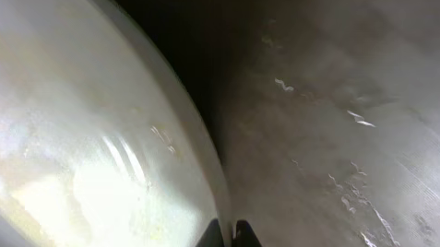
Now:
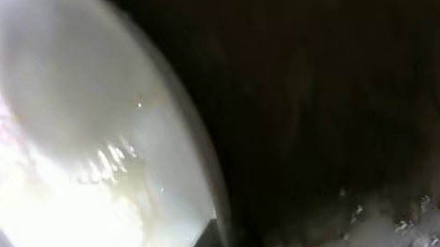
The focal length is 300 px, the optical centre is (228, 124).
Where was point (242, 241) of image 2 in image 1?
on the gripper
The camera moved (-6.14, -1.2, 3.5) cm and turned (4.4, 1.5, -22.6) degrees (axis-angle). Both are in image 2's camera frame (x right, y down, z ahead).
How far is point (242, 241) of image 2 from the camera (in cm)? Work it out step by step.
Match in image 1: it moves with the camera, so can't triangulate
Depth ≈ 7.6 cm
